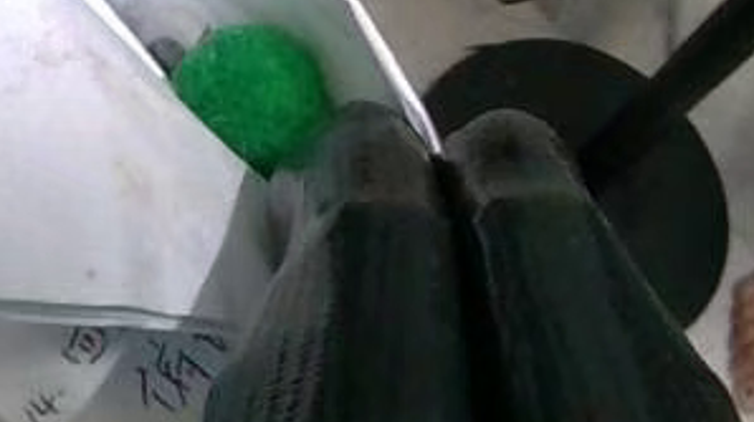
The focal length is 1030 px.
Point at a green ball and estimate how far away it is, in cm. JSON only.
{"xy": [251, 82], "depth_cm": 11.5}
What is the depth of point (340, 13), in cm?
11.0
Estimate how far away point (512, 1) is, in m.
0.957
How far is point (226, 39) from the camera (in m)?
0.118
